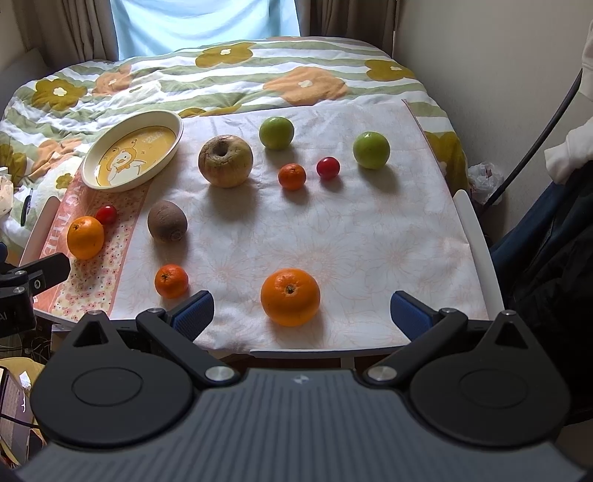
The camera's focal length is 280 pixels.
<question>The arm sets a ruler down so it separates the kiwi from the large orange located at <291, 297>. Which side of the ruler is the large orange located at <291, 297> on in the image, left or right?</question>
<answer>right</answer>
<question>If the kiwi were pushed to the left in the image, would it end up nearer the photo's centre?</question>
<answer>no</answer>
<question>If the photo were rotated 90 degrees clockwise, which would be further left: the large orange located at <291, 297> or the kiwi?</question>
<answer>the large orange</answer>
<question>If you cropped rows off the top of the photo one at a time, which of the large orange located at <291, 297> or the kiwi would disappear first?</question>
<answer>the kiwi</answer>
